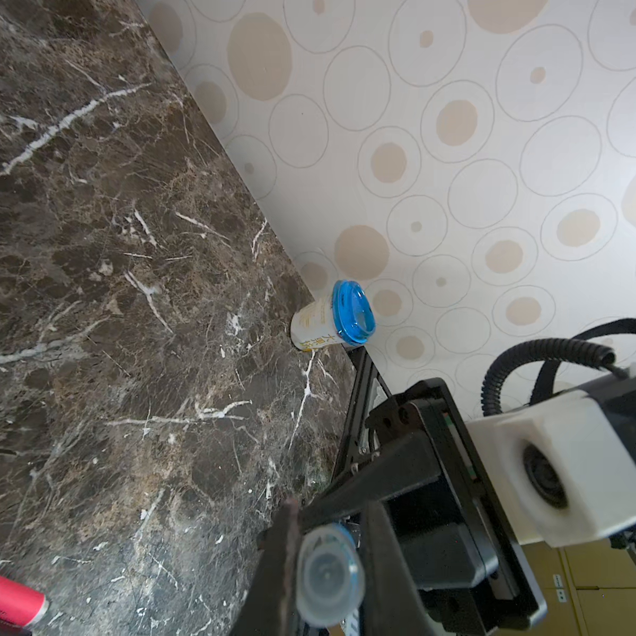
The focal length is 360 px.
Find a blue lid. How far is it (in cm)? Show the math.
Location: (351, 308)
Opposite edges: (343, 280), (360, 344)
Size in pixels = sqrt((360 - 343)**2 + (344 - 280)**2) = 66 px
Actual size ~ 9.2 cm
Distance = focal length * actual size / size in pixels = 360 * 9.2 / 66 = 50.2 cm
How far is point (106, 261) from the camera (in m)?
0.334
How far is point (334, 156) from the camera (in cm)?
60.0
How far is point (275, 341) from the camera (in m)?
0.520
